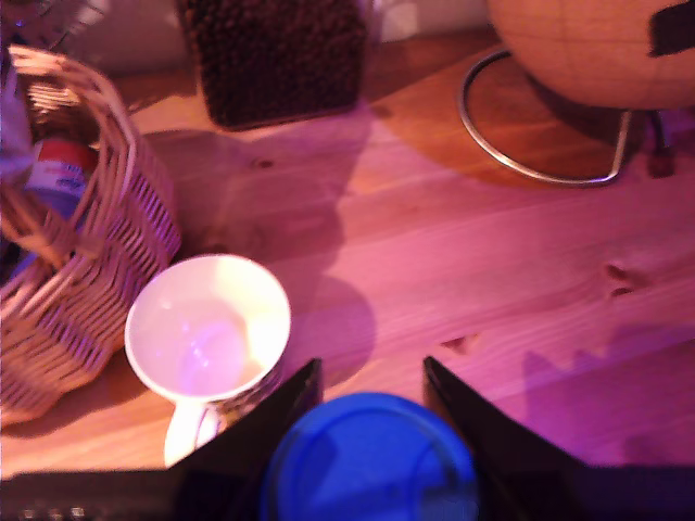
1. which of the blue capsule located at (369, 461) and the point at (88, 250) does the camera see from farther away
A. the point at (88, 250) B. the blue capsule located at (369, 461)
A
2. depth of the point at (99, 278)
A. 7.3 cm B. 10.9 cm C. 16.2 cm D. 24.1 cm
D
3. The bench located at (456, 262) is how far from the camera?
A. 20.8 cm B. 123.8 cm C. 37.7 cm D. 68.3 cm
C
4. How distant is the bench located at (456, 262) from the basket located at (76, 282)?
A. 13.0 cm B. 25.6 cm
B
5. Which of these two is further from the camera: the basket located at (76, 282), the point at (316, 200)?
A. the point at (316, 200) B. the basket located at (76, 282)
A
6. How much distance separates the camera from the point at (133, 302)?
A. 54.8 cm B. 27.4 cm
B
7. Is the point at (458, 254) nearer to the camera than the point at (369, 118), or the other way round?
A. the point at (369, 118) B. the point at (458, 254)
B
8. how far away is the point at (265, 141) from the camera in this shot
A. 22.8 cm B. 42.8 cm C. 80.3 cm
B
